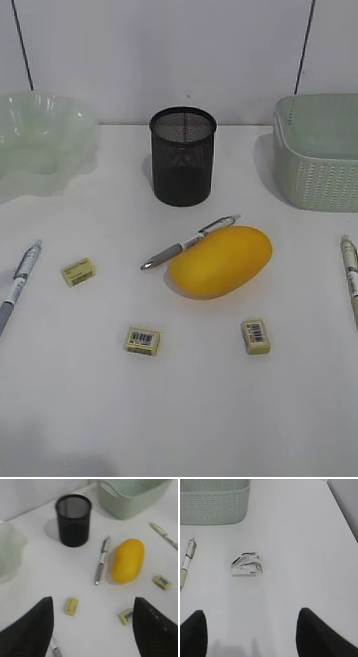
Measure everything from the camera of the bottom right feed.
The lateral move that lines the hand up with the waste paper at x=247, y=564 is 7 mm to the left.
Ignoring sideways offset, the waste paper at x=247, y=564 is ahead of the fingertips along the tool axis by 307 mm.
